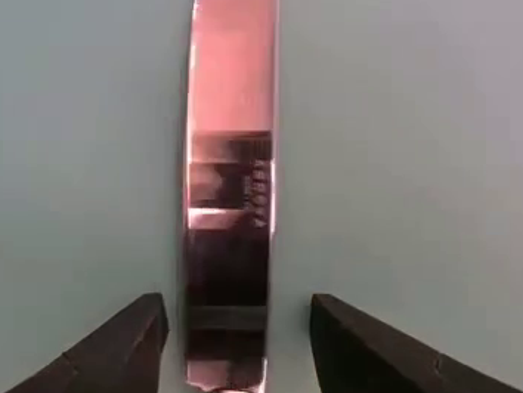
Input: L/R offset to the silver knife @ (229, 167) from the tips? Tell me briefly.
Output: 4 mm left, more or less.
